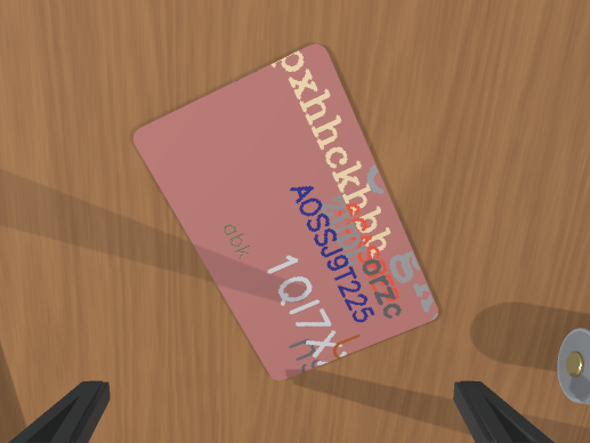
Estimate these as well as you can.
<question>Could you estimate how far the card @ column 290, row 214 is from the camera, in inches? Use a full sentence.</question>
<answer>The card @ column 290, row 214 lies at roughly 6.5in from the camera.</answer>
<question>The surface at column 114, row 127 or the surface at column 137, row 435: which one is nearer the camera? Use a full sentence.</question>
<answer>Comparing the surface at column 114, row 127 with the surface at column 137, row 435, the nearer to the camera is the surface at column 114, row 127.</answer>
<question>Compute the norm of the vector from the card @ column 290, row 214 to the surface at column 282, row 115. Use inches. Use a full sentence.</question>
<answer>The vector from the card @ column 290, row 214 to the surface at column 282, row 115 has a length of 1.1in.</answer>
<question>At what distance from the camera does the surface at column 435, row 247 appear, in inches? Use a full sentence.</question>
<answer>The surface at column 435, row 247 sits 6.7in from the camera.</answer>
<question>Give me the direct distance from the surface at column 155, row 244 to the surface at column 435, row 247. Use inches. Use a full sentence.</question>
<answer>Between the surface at column 155, row 244 and the surface at column 435, row 247, the distance is 3.1in.</answer>
